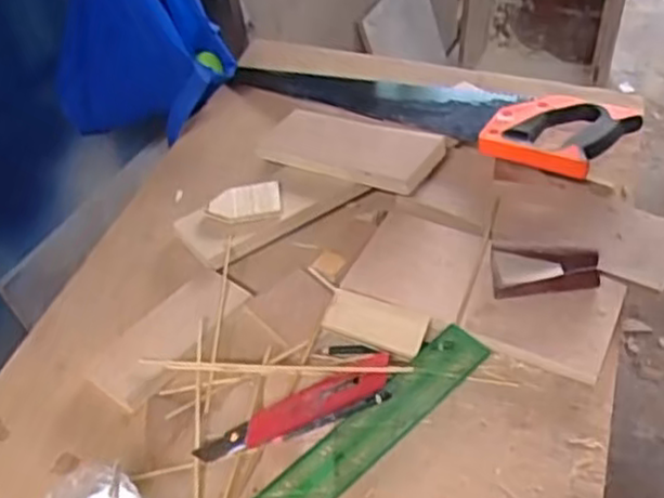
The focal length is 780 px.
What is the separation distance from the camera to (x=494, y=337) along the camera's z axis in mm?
691

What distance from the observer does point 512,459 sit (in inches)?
24.59

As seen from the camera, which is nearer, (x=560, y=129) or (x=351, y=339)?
(x=351, y=339)

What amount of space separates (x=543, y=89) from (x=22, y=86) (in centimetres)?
66.8

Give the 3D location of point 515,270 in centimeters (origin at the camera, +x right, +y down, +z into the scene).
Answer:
(16.8, 1.9, 71.1)

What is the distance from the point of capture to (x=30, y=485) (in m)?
0.627

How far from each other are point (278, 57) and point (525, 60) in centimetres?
163.6

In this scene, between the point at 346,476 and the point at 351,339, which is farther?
the point at 351,339

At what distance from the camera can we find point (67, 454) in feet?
2.119

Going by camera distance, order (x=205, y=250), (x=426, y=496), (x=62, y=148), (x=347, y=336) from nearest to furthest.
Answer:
1. (x=426, y=496)
2. (x=347, y=336)
3. (x=205, y=250)
4. (x=62, y=148)

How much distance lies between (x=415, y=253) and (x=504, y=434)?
0.666ft

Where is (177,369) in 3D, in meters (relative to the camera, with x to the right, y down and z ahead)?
(-0.133, 0.104, 0.674)

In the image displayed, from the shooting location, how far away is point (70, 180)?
115.2 cm

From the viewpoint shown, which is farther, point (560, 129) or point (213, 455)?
point (560, 129)

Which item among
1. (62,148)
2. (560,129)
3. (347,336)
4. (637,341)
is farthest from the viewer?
(637,341)

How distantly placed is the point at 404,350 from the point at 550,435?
5.56 inches

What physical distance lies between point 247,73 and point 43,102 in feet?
0.951

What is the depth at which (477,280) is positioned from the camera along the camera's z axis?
0.734 metres

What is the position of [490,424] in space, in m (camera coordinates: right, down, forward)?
(0.132, 0.147, 0.647)

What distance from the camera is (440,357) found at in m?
0.689

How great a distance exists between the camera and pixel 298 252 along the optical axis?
30.88 inches

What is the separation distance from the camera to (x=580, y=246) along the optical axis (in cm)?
73.9

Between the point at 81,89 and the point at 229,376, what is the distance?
0.503 meters
